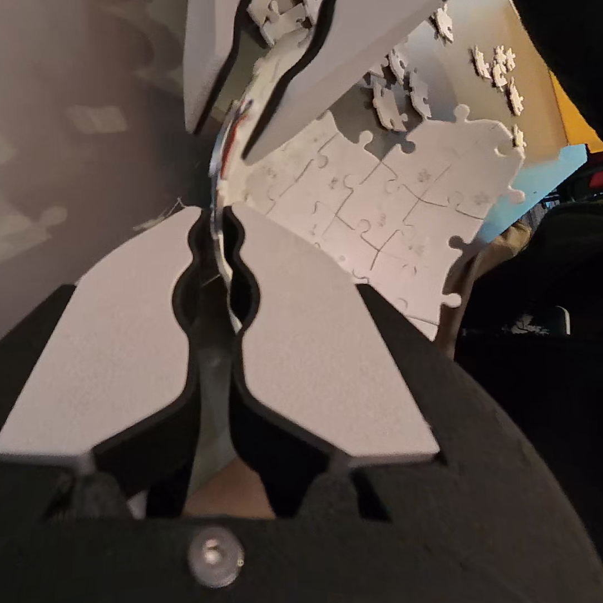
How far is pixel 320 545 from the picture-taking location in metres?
0.055

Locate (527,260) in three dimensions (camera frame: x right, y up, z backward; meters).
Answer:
(0.181, 0.039, -0.415)

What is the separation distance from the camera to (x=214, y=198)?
0.398 feet

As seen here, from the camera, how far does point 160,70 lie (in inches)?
5.62

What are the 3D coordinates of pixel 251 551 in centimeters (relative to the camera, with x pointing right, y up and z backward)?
(-0.6, -2.7, -5.3)

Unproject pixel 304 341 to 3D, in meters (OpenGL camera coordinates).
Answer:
(0.000, -0.007, -0.084)

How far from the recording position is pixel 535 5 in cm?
26.1

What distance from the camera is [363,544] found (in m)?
0.056

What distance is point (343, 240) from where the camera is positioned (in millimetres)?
189

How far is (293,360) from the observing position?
80 millimetres

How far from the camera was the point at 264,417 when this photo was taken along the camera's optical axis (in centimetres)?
7.1

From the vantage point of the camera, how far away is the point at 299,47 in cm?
12.8
